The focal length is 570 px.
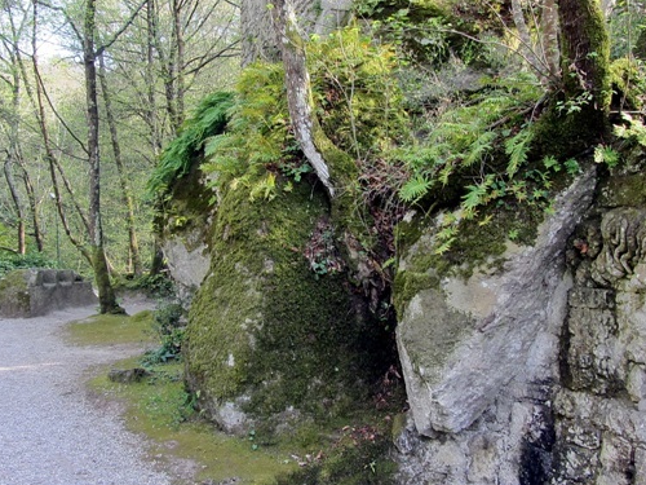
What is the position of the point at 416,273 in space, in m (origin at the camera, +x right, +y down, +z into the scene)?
(0.77, 0.25, 4.74)

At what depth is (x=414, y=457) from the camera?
5.00 m

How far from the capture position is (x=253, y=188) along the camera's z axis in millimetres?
5971

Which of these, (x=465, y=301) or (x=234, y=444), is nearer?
(x=465, y=301)

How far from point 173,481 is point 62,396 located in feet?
9.67

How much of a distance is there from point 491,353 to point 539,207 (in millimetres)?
1156

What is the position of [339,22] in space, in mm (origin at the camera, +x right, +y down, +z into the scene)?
(227, -3182, 8160)

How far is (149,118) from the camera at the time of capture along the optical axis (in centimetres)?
1664

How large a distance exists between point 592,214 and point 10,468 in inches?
205

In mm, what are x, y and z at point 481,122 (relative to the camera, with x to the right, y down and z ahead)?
(1278, -977, 4640)

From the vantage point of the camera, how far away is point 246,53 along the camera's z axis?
11438 millimetres

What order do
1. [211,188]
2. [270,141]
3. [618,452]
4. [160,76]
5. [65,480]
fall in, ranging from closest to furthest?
[618,452] → [65,480] → [270,141] → [211,188] → [160,76]

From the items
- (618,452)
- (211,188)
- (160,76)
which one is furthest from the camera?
(160,76)

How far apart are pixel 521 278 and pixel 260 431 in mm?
2803

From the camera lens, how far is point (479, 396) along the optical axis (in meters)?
4.52

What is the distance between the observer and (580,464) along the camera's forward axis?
416 cm

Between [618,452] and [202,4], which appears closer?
[618,452]

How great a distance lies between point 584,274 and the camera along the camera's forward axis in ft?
14.0

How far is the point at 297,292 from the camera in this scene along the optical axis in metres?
5.83

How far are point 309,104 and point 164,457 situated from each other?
12.5ft

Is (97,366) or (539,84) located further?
(97,366)

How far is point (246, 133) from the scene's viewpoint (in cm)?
687

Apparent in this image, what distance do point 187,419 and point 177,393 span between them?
2.77 ft
